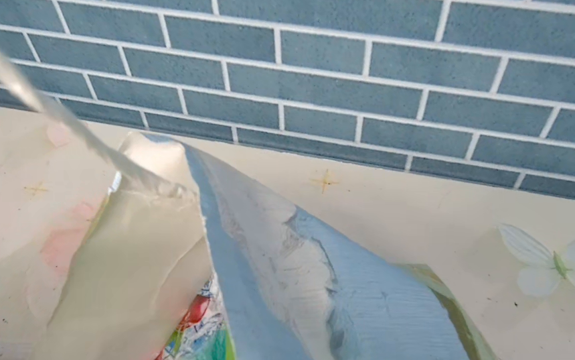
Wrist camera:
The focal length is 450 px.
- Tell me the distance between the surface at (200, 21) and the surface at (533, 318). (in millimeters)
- 412 mm
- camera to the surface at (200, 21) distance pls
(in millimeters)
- 485 mm
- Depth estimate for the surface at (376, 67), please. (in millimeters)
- 468 mm
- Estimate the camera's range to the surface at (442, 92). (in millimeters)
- 468 mm
